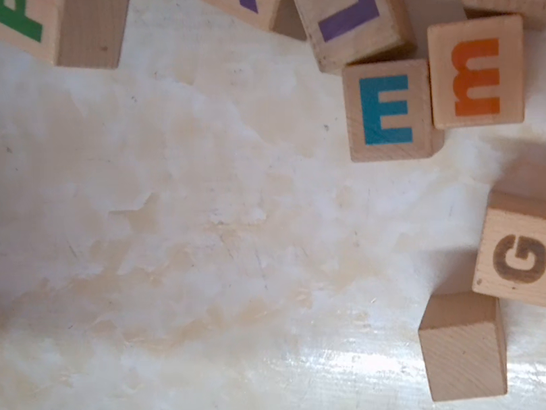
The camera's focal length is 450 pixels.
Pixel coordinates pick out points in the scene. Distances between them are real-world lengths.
distance the spot at pixel (106,146) and the spot at pixel (445,205)
A rough figure will do.
I'd say 16 cm.
From the camera's point of view, which is nearer: the spot at pixel (270,40) or the spot at pixel (544,135)?
The nearer one is the spot at pixel (544,135).
Find the distance between the spot at pixel (452,90) and the camera. A rough figure will do.
Close to 14 cm.
How far into the scene is the spot at pixel (27,288), counting from the camera? A rough figure will do.
Somewhere near 28 cm.
I want to know how far the spot at pixel (106,146) is from the camera. A rough figure will do.
Somewhere near 24 cm.
